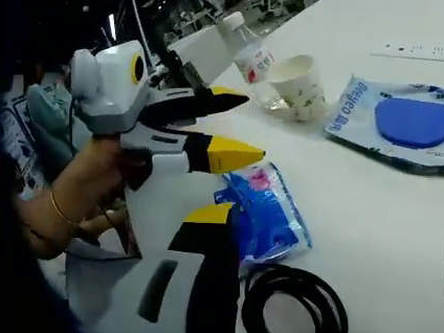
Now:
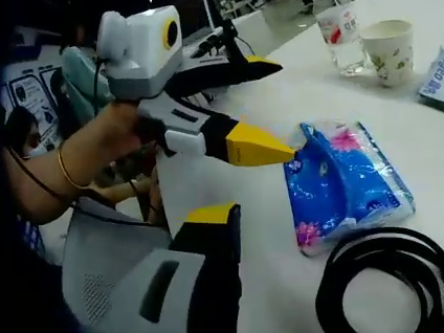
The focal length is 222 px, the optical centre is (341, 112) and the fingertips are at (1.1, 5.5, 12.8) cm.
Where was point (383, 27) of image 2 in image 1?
[289, 66]
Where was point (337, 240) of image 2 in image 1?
[250, 269]
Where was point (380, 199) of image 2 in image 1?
[283, 235]
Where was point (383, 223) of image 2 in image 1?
[280, 258]
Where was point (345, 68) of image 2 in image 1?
[267, 102]
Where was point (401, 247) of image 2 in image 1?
[301, 277]
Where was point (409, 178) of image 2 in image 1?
[309, 217]
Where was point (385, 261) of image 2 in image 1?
[290, 286]
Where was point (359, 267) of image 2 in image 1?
[272, 290]
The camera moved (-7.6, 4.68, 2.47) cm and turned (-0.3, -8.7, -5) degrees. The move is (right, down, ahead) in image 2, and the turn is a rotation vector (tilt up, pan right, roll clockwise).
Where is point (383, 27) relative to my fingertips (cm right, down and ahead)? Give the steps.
Same point in image 1: (289, 66)
Lens distortion: too large to triangulate
Depth by eye ~ 30.6 cm
Right of the camera ~ 6.3 cm
Down from the camera ~ -12.5 cm
From the fingertips = (right, down, depth) - fingertips = (6.3, -12.5, 30.6) - (1.1, 5.5, 12.8) = (5.2, -18.0, 17.8) cm
Between the fingers? no
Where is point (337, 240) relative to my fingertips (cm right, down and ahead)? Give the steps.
Same point in image 1: (250, 269)
Lens distortion: too large to triangulate
Depth by eye ~ 15.5 cm
Right of the camera ~ -0.3 cm
Down from the camera ~ 10.2 cm
From the fingertips = (right, down, depth) - fingertips = (-0.3, 10.2, 15.5) - (1.1, 5.5, 12.8) = (-1.4, 4.7, 2.7) cm
Between the fingers? no
